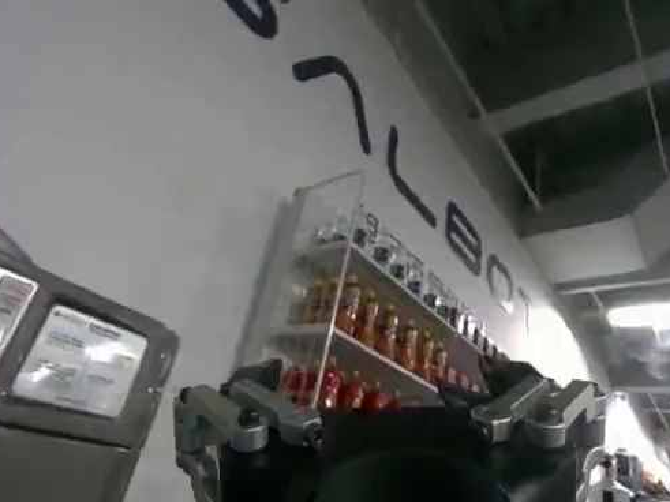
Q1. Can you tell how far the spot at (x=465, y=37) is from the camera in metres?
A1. approx. 1.252 metres

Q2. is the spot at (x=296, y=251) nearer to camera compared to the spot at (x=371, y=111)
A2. yes

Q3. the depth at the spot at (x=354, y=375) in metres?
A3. approx. 0.560 metres

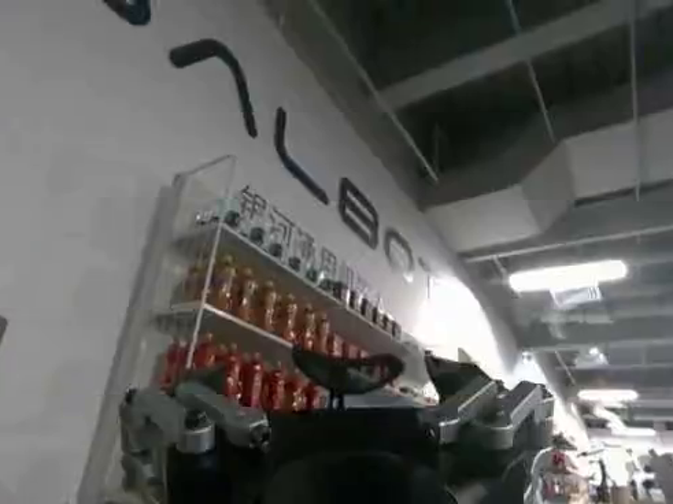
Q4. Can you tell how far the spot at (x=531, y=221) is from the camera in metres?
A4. approx. 1.401 metres

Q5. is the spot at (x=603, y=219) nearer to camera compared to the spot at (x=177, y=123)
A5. no

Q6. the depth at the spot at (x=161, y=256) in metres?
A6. approx. 0.553 metres

